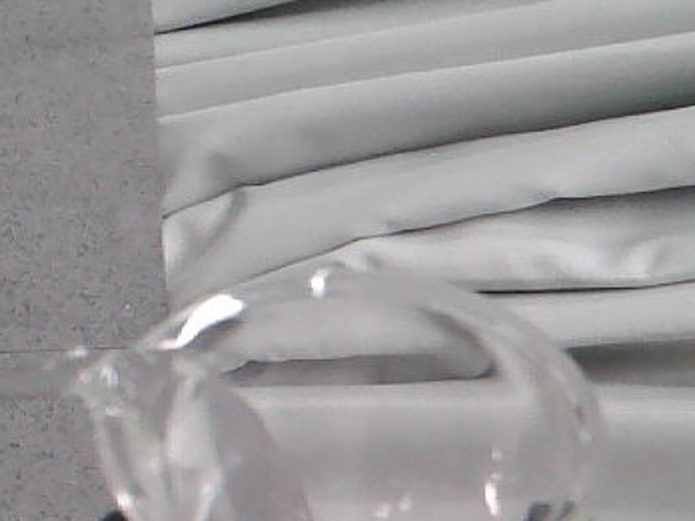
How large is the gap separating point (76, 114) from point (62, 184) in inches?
1.72

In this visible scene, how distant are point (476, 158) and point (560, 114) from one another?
0.175ft

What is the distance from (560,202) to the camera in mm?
547

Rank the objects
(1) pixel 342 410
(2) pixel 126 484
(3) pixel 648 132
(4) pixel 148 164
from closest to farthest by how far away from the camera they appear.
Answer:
(2) pixel 126 484 → (1) pixel 342 410 → (3) pixel 648 132 → (4) pixel 148 164

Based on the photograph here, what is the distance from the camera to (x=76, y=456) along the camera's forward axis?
52.1 cm

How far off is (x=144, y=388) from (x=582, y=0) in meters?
0.484

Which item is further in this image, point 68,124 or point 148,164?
point 148,164

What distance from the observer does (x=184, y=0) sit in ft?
2.106

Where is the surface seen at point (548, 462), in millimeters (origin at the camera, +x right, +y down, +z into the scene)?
(40, 41, 195)

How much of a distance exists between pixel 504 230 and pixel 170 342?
434 mm

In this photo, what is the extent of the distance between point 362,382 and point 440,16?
0.481m

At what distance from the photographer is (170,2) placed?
0.644m

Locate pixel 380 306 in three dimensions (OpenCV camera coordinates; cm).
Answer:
(0.5, 0.7, 15.6)

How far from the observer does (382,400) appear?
133mm

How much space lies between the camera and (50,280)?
1.667ft

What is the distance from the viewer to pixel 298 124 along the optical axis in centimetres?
60.0

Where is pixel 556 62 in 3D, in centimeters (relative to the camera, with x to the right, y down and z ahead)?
(11.5, -10.8, 54.5)

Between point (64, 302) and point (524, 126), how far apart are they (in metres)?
0.276

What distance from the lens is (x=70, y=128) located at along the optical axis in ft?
1.764

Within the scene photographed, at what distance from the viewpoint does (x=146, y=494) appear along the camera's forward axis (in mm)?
105

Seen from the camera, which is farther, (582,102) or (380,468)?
(582,102)

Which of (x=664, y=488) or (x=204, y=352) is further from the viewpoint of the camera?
(x=664, y=488)

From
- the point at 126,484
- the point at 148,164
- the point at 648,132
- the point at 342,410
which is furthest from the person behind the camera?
the point at 148,164
